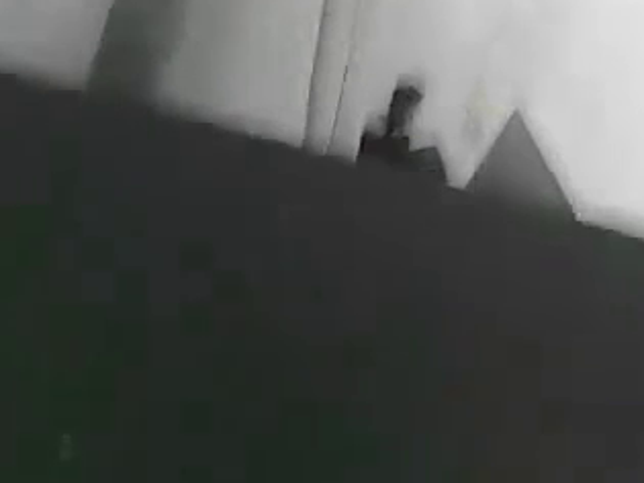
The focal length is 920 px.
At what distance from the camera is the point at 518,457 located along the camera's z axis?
354mm

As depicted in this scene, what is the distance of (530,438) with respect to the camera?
36.4 cm

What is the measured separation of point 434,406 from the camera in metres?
0.364

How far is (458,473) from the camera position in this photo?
1.113 feet

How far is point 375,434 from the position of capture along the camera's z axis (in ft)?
1.125

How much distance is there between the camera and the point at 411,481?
1.081 feet
